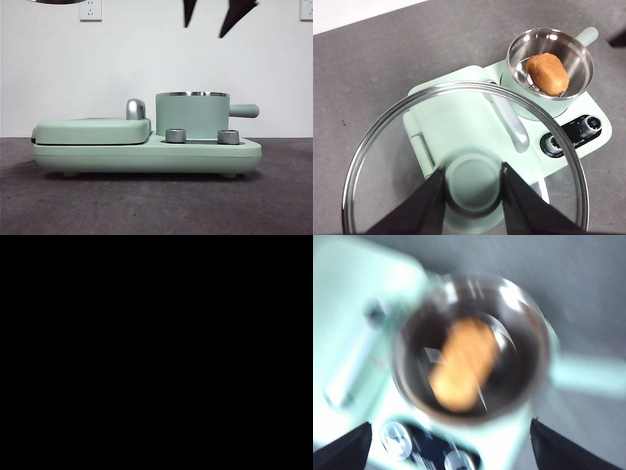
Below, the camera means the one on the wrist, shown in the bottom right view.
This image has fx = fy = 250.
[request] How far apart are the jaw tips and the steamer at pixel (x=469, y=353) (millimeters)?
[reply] 131 mm.
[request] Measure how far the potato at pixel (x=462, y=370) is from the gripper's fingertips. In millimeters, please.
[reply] 124 mm.
